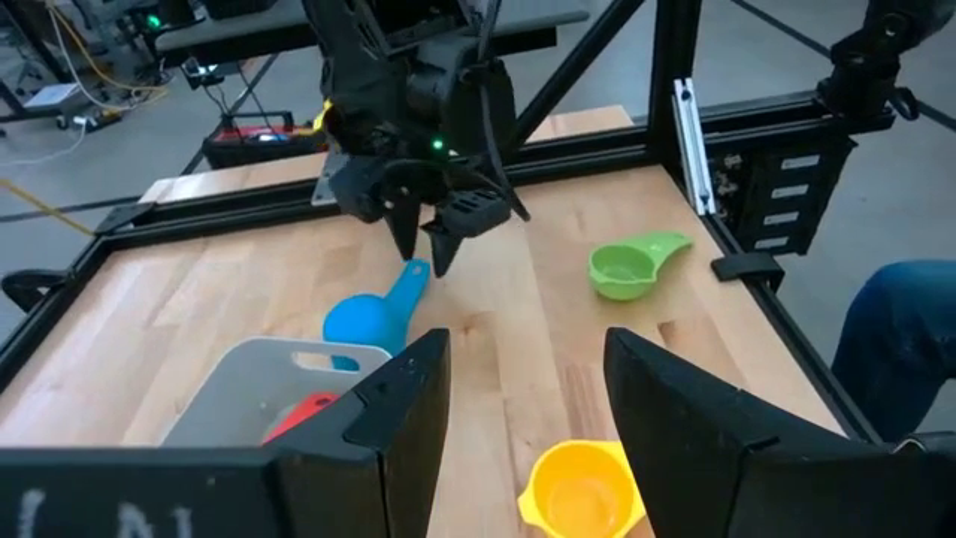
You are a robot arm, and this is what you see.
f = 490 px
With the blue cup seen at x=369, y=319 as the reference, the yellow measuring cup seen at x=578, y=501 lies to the right in the picture.
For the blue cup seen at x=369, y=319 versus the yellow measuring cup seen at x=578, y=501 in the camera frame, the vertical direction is up.
